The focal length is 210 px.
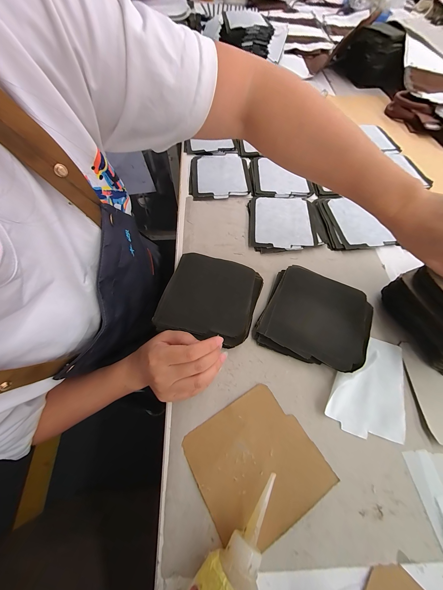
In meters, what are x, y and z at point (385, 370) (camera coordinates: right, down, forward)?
(0.227, 0.104, 0.289)

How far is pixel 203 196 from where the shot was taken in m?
0.450

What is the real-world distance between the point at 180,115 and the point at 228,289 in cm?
22.4

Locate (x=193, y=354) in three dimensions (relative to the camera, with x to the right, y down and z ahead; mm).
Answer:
(-31, 67, 236)

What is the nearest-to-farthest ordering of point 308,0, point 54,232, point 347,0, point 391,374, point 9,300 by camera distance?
point 9,300, point 54,232, point 391,374, point 347,0, point 308,0

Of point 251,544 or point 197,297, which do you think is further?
point 197,297

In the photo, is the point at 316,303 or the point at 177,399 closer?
the point at 177,399

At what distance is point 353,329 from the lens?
30.4 centimetres

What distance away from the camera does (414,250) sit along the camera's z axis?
0.261m

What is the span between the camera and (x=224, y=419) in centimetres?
26.3

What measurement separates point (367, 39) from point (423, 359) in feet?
3.292

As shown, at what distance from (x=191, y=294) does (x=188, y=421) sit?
0.175 m

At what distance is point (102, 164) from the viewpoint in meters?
0.235

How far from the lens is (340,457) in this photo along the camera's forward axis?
0.247 metres

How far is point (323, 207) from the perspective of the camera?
44.5 cm

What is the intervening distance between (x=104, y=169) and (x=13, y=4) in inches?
4.41

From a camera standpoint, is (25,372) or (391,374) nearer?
(25,372)

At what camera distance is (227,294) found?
0.336 m

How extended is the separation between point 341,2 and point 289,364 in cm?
187.3

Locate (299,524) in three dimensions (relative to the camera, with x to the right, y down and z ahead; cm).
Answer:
(8.1, 24.1, 21.9)

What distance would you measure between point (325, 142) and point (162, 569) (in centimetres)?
46.8

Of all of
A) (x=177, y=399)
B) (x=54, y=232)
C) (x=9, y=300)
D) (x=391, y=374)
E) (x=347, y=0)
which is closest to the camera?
(x=9, y=300)

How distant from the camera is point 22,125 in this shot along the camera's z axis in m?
0.159
